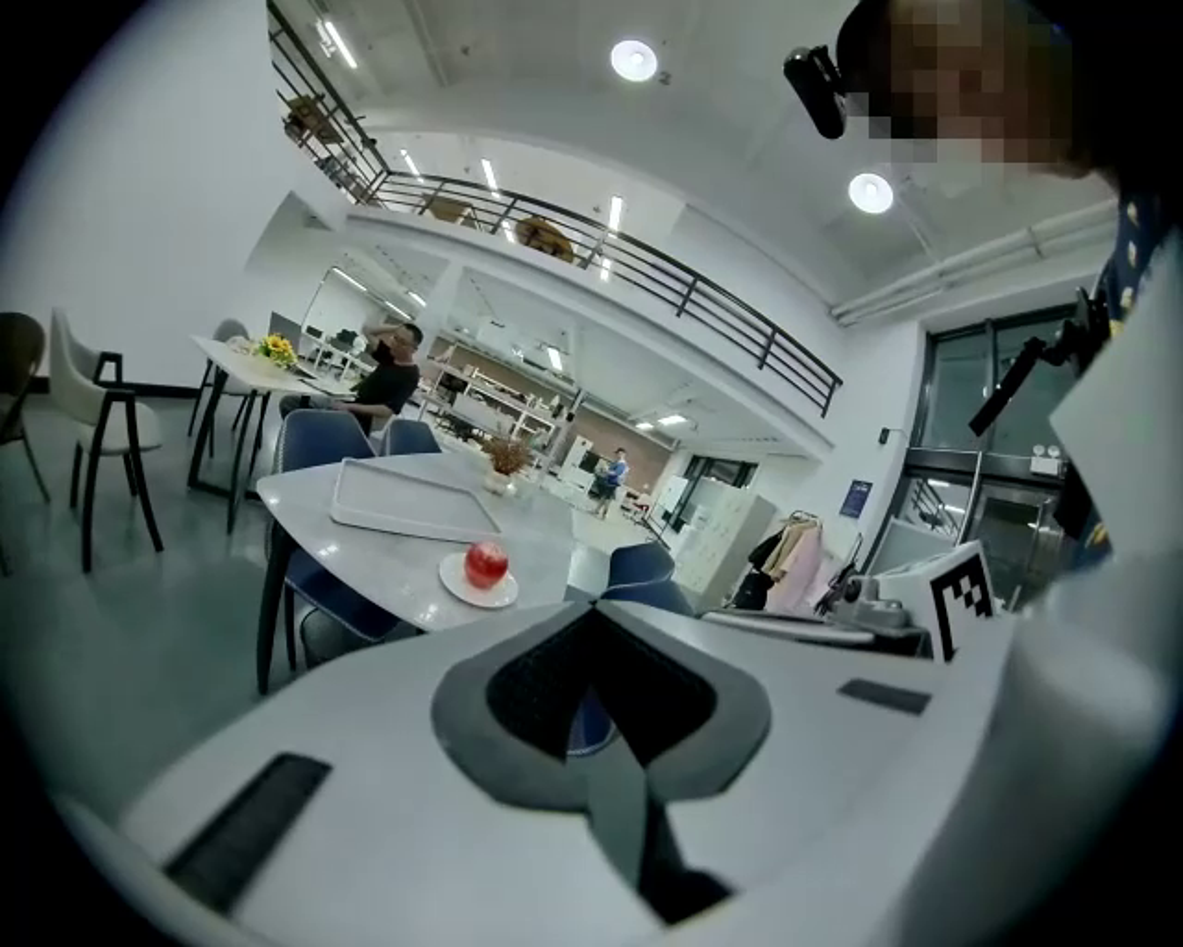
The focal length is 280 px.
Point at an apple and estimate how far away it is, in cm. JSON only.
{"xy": [488, 561], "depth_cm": 46.1}
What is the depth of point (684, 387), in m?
4.125
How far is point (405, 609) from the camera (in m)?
0.333
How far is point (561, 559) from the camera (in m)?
0.773
